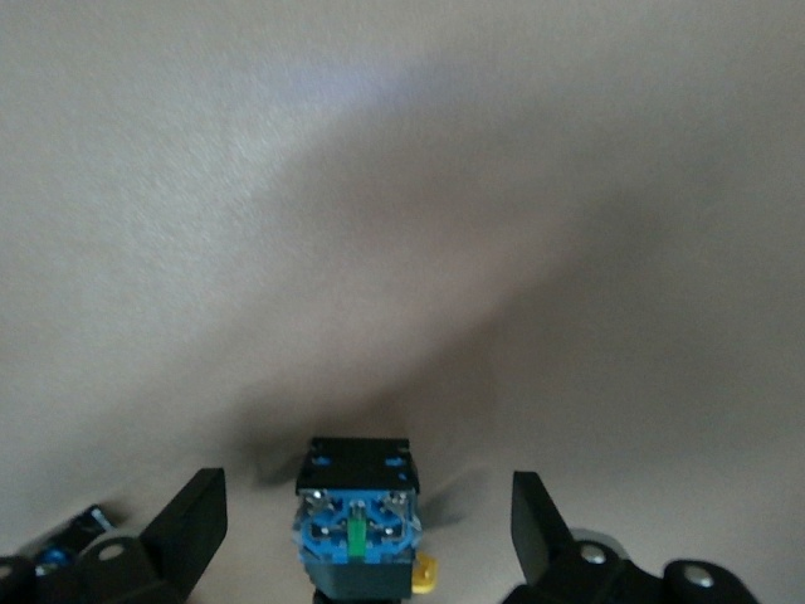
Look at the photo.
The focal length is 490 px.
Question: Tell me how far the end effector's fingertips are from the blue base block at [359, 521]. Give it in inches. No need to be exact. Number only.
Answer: 1

